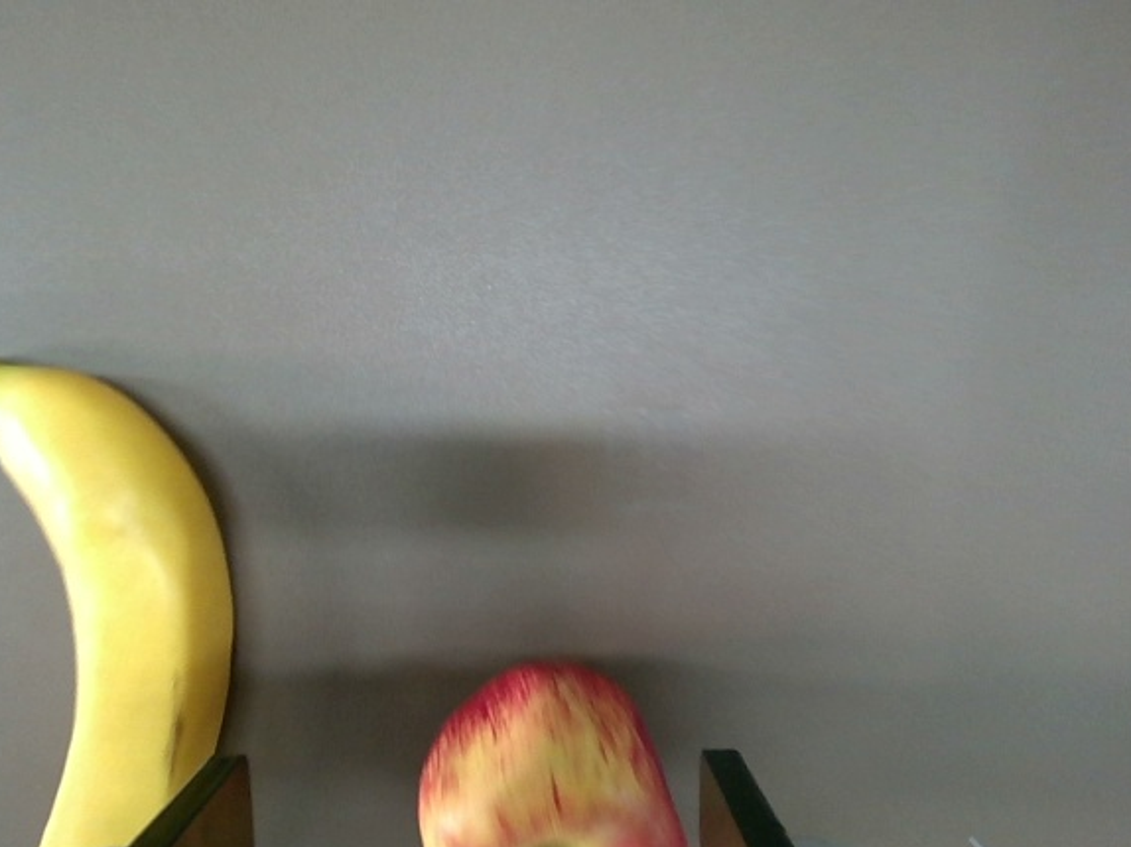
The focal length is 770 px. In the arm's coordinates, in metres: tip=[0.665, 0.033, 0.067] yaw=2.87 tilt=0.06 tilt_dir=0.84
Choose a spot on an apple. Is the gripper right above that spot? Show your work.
Apple: at (552, 818)
Where the gripper would land: (491, 705)
Gap right in the picture ≈ 0.015 m
Gap up in the picture ≈ -0.020 m
Picture right, in the arm's axes = (cos(yaw), sin(yaw)) = (cos(2.87), sin(2.87)) = (-0.963, 0.268)
Picture up, in the arm's axes = (-sin(yaw), cos(yaw)) = (-0.268, -0.963)
Move = gap right · picture right + gap up · picture up = 0.015 · (-0.963, 0.268) + (-0.020) · (-0.268, -0.963) = (-0.009, 0.023) m
Goal = tip + move = (0.665, 0.033) + (-0.009, 0.023) = (0.656, 0.056) m
Length of the move = √((-0.009)² + 0.023²) = 0.025 m
Lined up (within 0.02 m)? 0.025 ≥ 0.02, so no
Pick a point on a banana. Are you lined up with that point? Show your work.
Banana: at (129, 609)
Where the gripper would land: (491, 705)
Gap right in the picture ≈ -0.096 m
Gap up in the picture ≈ 0.025 m
Picture right, in the arm's axes = (cos(yaw), sin(yaw)) = (cos(2.87), sin(2.87)) = (-0.963, 0.268)
Picture up, in the arm's axes = (-sin(yaw), cos(yaw)) = (-0.268, -0.963)
Move = gap right · picture right + gap up · picture up = -0.096 · (-0.963, 0.268) + 0.025 · (-0.268, -0.963) = (0.086, -0.050) m
Goal = tip + move = (0.665, 0.033) + (0.086, -0.050) = (0.751, -0.017) m
Length of the move = √(0.086² + (-0.050)²) = 0.099 m
Lined up (within 0.02 m)? 0.099 ≥ 0.02, so no
